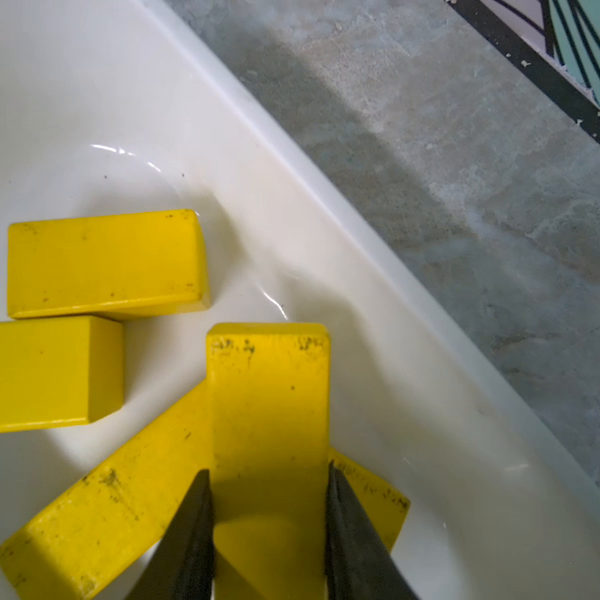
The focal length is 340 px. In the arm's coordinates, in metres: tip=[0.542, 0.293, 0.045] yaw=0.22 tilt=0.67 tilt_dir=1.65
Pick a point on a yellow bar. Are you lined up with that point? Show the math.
Yellow bar: at (270, 395)
Where the gripper would land if lowered vertically: (265, 488)
Gap right in the picture ≈ -0.002 m
Gap up in the picture ≈ 0.025 m
Picture right, in the arm's axes = (cos(yaw), sin(yaw)) = (cos(0.22), sin(0.22)) = (0.976, 0.218)
Picture up, in the arm's axes = (-sin(yaw), cos(yaw)) = (-0.218, 0.976)
Move = gap right · picture right + gap up · picture up = -0.002 · (0.976, 0.218) + 0.025 · (-0.218, 0.976) = (-0.007, 0.024) m
Target = tip + move = (0.542, 0.293) + (-0.007, 0.024) = (0.535, 0.317) m
Distance to move = √((-0.007)² + 0.024²) = 0.025 m
Lined up (within 0.02 m)? 0.025 ≥ 0.02, so no
